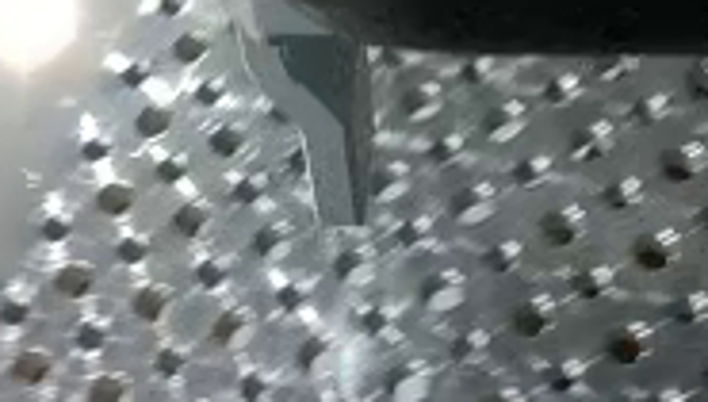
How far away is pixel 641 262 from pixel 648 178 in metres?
0.018

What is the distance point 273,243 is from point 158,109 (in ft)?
0.153

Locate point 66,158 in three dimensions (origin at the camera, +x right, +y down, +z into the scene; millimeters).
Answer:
(-66, -10, 281)

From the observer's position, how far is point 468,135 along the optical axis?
10.04 inches

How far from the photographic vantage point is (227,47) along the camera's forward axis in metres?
0.281

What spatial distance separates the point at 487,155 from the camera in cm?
25.2

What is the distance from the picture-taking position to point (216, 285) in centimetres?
25.9

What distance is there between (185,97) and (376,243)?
62mm

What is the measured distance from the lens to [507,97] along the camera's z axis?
0.256 metres

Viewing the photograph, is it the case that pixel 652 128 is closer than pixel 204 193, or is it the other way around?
pixel 652 128

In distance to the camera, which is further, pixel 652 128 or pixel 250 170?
pixel 250 170

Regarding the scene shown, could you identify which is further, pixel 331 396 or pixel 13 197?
pixel 13 197

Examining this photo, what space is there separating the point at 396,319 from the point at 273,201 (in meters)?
0.041

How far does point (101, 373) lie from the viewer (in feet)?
0.846

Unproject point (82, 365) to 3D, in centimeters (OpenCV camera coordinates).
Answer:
(-5.7, 3.5, 25.9)

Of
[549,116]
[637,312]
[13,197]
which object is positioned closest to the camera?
[637,312]

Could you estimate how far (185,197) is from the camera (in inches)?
10.57

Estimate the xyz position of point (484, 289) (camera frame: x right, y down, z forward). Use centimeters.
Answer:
(2.7, 1.8, 24.1)

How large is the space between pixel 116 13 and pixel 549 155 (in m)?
0.116

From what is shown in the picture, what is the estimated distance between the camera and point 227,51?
281 millimetres

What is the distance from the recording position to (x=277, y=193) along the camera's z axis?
0.862 ft

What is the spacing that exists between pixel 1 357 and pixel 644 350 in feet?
0.452

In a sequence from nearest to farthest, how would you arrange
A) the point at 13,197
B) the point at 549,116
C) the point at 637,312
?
the point at 637,312
the point at 549,116
the point at 13,197
